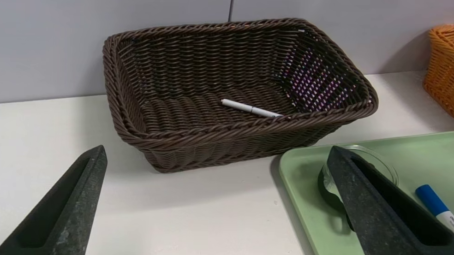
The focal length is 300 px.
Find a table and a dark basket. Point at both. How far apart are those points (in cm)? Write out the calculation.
Table: pixel (206, 232), depth ≈ 33.3 cm
Dark basket: pixel (128, 114), depth ≈ 32.4 cm
Difference in the image plane ≈ 15.5 cm
Depth difference = 33.3 − 32.4 = 0.9 cm
Total distance = √(difference in the image plane² + depth difference²) = √(15.5² + 0.9²) = 15.5 cm
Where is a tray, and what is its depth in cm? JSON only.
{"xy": [313, 220], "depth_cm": 34.2}
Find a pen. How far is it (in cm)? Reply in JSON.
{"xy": [250, 108], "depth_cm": 43.8}
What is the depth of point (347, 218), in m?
0.33
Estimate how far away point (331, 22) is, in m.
0.44
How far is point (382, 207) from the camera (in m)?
0.09
